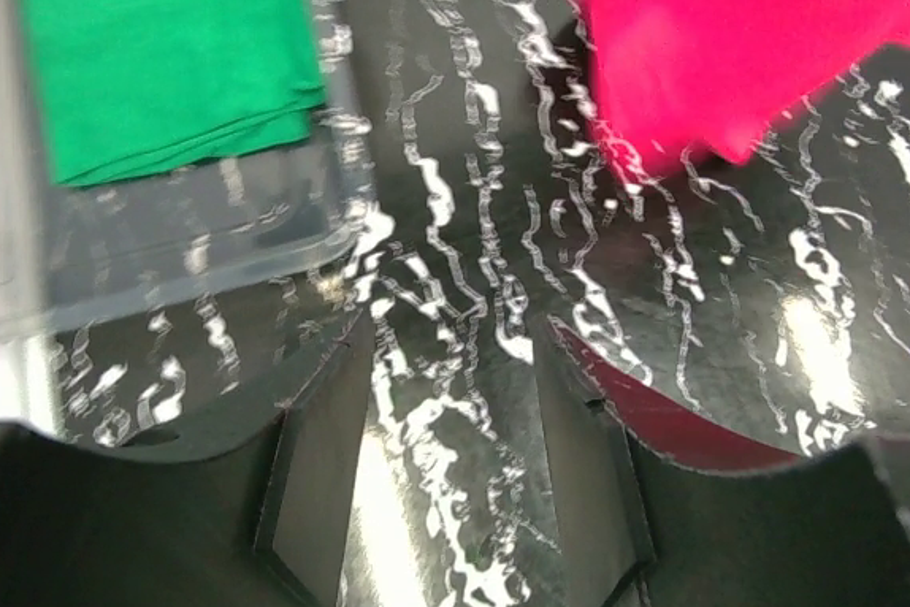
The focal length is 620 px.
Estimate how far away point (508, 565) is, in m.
0.392
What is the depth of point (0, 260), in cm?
43.8
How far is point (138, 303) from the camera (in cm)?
34.7
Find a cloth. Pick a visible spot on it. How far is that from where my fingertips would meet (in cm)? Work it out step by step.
Where the fingertips would meet: pixel (452, 333), depth ≈ 14.9 cm
Cloth: pixel (167, 13), depth ≈ 46.0 cm
Ahead = object depth - fingertip depth = 46.0 - 14.9 = 31.1 cm
Right of the fingertips ≈ -21.8 cm
Down from the fingertips ≈ -19.9 cm
Distance = √(ahead² + right² + down²) = √(31.1² + (-21.8)² + (-19.9)²) = 42.9 cm
